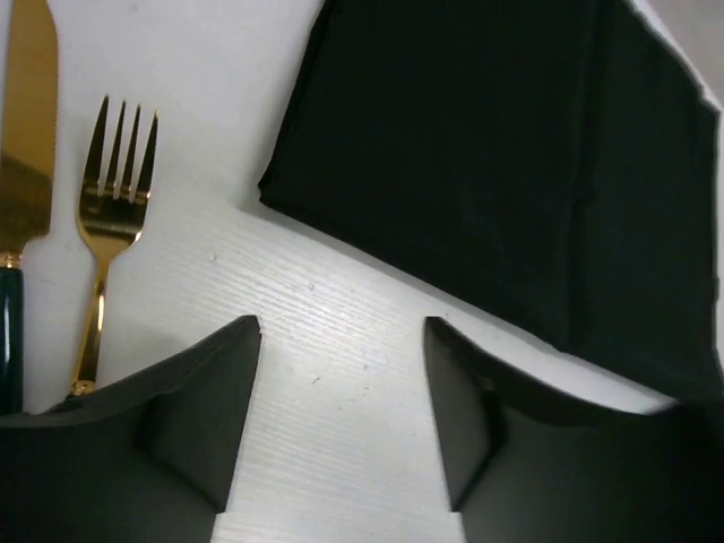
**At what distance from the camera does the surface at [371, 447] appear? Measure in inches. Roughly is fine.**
about 9 inches

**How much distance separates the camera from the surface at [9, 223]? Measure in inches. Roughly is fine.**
about 6 inches

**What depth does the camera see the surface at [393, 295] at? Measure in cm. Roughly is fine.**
about 24 centimeters

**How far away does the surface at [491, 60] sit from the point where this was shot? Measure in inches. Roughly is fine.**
about 11 inches

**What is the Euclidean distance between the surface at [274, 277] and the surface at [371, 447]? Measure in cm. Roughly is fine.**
about 10 centimeters

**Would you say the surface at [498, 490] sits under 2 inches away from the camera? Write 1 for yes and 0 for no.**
0

